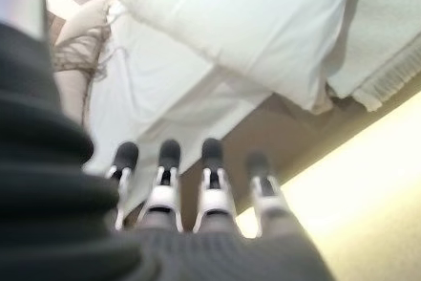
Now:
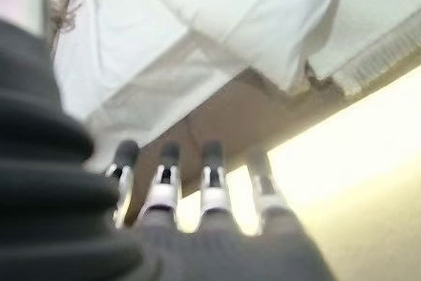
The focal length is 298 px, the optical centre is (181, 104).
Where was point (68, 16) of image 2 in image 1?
[99, 67]
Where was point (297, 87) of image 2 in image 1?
[320, 106]
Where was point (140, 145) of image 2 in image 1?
hidden
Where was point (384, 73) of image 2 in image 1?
[400, 89]
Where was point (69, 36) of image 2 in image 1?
[102, 84]
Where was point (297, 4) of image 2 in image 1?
[311, 34]
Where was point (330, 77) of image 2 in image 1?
[351, 96]
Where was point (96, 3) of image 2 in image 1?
[126, 53]
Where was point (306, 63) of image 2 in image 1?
[326, 84]
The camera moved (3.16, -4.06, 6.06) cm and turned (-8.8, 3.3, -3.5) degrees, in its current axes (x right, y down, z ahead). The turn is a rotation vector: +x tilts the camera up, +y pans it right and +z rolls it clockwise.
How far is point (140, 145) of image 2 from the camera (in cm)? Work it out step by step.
Match in image 1: hidden, so can't triangulate
Depth by eye ≈ 83.2 cm
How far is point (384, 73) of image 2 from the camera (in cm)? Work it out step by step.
Match in image 1: (400, 89)
Lens distortion: too large to triangulate
Depth by eye ≈ 56.2 cm
